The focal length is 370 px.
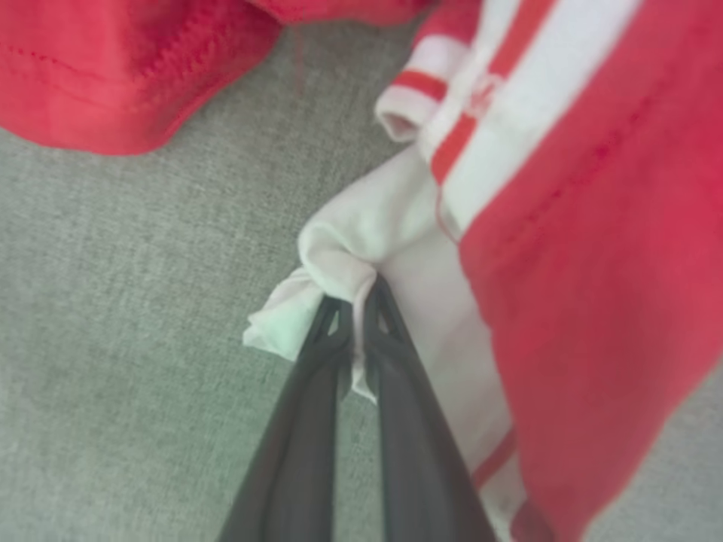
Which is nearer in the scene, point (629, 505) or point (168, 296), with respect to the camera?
point (168, 296)

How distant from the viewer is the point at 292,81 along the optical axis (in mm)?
84

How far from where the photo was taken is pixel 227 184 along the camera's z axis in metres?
0.089

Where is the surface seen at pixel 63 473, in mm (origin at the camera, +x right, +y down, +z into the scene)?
(-89, 61, 110)

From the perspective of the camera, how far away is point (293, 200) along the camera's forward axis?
90 mm

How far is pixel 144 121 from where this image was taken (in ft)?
0.263

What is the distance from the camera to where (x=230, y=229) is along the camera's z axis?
0.092 meters

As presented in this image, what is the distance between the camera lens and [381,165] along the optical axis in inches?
3.44

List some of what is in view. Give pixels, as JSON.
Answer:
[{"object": "garment", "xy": [646, 225]}]

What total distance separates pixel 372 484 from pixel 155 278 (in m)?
0.084

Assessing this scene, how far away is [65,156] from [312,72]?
6.4cm

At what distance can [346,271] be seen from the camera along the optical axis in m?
0.089

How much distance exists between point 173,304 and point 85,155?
4.2 centimetres

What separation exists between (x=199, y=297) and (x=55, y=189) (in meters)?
0.044

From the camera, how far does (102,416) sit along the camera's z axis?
105mm

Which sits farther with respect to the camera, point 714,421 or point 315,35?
point 714,421

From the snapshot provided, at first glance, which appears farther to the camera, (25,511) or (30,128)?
(25,511)

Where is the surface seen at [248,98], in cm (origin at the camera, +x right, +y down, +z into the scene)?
(-2.6, -4.0, 8.5)
